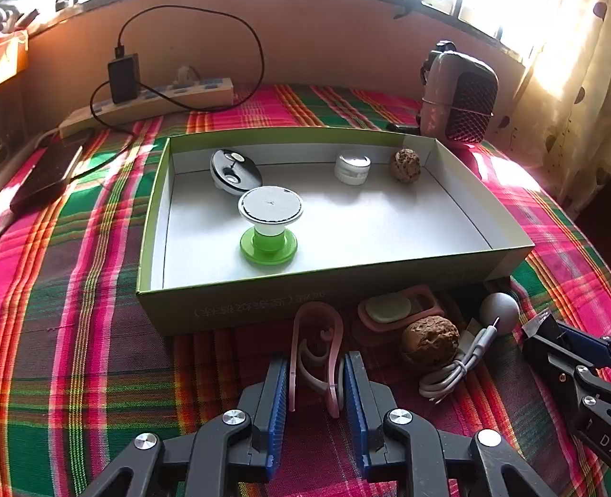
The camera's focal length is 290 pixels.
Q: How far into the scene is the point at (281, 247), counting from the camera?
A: 16.6 cm
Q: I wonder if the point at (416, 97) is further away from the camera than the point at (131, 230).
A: yep
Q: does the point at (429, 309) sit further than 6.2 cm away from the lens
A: yep
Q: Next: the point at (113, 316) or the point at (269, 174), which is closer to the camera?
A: the point at (113, 316)
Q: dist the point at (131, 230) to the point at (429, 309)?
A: 18.8 cm
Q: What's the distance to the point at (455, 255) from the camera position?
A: 13.8 cm
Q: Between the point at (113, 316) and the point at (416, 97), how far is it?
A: 62.5 cm
